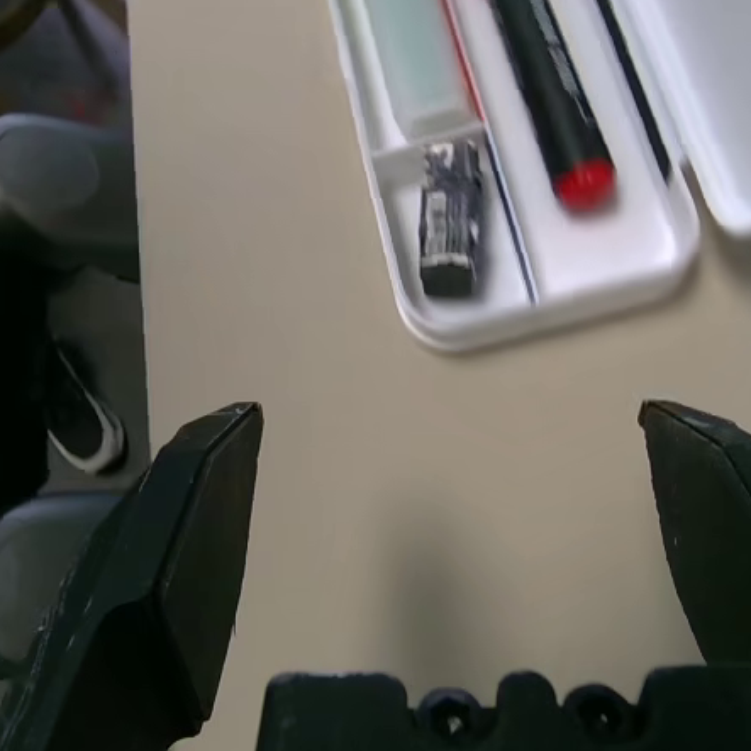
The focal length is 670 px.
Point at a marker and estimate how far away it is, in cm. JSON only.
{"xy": [573, 150], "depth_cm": 19.0}
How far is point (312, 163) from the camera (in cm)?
22.2
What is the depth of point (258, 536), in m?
0.188
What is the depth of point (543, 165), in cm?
20.1
